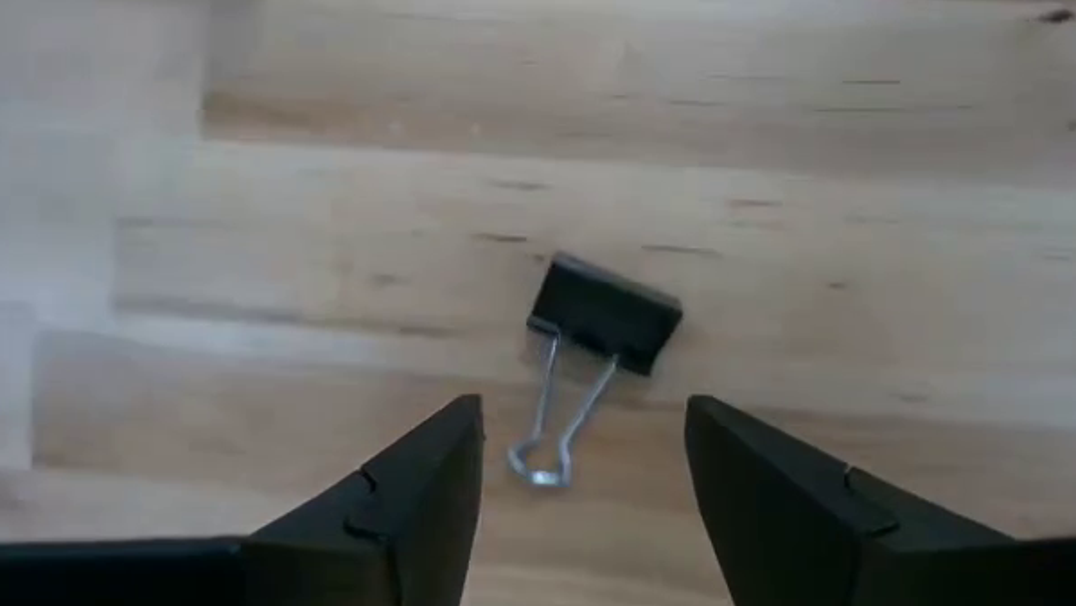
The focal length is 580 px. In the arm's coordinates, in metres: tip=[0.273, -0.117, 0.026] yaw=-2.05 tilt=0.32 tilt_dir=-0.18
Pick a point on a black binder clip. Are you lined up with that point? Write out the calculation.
Black binder clip: at (602, 315)
Going straight down, the gripper lands at: (593, 383)
Gap right in the image ~ 0.002 m
Gap up in the image ~ 0.018 m
Image right, in the arm's axes = (cos(yaw), sin(yaw)) = (cos(-2.05), sin(-2.05)) = (-0.461, -0.887)
Image up, in the arm's axes = (-sin(yaw), cos(yaw)) = (0.887, -0.461)
Move = gap right * image right + gap up * image up = 0.002 * (-0.461, -0.887) + 0.018 * (0.887, -0.461) = (0.015, -0.010) m
Goal = tip + move = (0.273, -0.117) + (0.015, -0.010) = (0.288, -0.127) m
Distance to move = sqrt(0.015**2 + (-0.010)**2) = 0.018 m
Lined up (within 0.02 m)? 0.018 < 0.02, so yes
